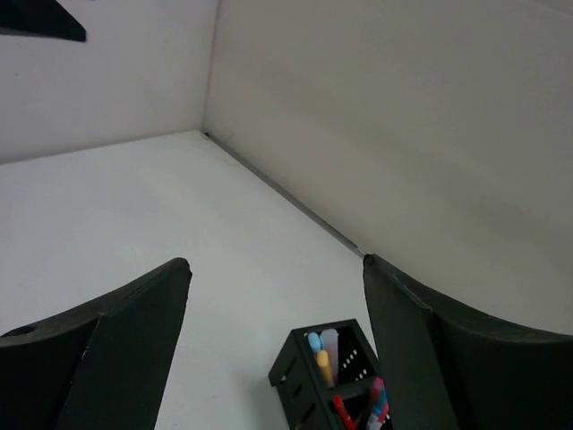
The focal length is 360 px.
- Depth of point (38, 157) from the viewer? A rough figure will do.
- ~80 cm.
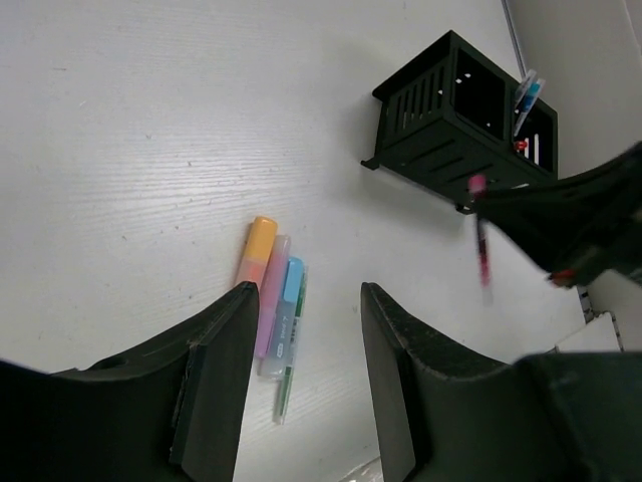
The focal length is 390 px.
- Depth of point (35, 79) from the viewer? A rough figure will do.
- ~31 cm.
